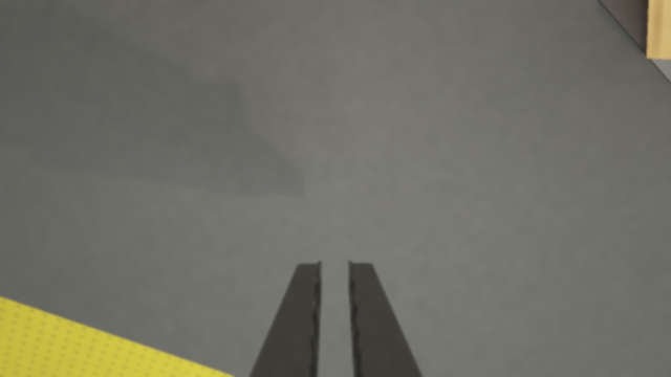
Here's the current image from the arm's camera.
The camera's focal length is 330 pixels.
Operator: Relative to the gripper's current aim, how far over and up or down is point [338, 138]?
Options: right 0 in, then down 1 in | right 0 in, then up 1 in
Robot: right 0 in, then up 1 in
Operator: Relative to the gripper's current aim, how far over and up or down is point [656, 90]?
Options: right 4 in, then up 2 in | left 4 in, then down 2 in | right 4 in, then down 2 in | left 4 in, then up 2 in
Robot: right 4 in, then up 2 in
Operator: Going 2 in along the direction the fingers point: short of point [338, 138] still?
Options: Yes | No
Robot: No
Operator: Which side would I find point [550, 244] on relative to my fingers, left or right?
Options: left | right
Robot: right
